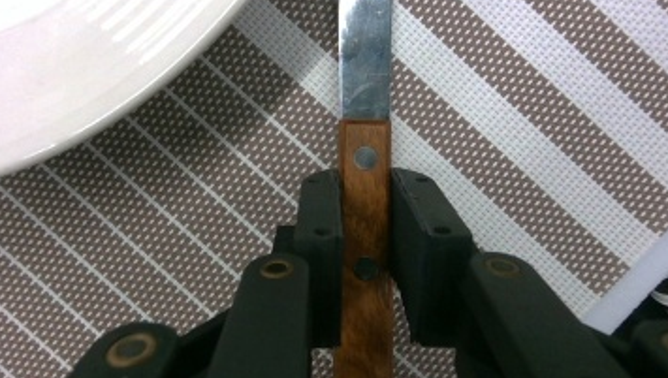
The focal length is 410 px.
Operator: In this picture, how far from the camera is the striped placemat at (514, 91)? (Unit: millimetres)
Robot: 112 mm.
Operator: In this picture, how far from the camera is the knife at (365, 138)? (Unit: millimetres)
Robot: 93 mm.
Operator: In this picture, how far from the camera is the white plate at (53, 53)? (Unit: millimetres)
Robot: 89 mm.
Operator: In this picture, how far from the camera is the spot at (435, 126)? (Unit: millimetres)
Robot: 113 mm.
